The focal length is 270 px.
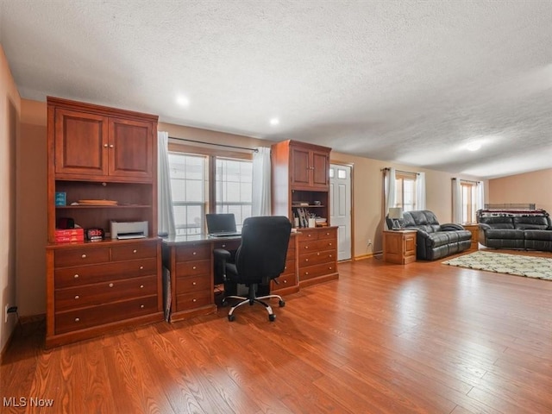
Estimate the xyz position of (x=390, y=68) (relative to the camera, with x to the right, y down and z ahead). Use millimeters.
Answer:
(1118, -1355, 2648)

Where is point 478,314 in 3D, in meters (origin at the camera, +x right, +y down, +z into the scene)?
(2.20, 1.17, 2.94)

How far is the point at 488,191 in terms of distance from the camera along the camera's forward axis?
408 inches

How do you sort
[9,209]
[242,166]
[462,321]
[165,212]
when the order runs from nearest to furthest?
[9,209], [462,321], [165,212], [242,166]

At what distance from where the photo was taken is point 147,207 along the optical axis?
300cm

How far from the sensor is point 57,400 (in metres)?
1.65

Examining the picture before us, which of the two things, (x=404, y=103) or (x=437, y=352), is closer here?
(x=437, y=352)

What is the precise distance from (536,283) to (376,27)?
4564 millimetres

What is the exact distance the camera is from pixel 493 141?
5719 mm

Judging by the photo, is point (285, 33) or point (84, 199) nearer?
point (285, 33)

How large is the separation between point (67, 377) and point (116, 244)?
1.08 meters

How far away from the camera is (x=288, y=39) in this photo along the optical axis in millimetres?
2127

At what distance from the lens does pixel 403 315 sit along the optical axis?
2934 mm

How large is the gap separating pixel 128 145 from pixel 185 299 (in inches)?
67.6

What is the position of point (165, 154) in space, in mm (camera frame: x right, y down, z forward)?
(-1391, -655, 3396)

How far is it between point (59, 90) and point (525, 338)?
16.2 feet

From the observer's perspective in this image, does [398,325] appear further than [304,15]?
Yes

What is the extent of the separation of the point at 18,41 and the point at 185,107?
4.81ft

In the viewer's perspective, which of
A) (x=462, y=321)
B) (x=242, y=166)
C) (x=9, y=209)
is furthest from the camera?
(x=242, y=166)

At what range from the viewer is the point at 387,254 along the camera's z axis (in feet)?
19.1

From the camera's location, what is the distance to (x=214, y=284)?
324cm

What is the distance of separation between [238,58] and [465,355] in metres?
3.05

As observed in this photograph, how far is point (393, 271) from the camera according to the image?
4953mm
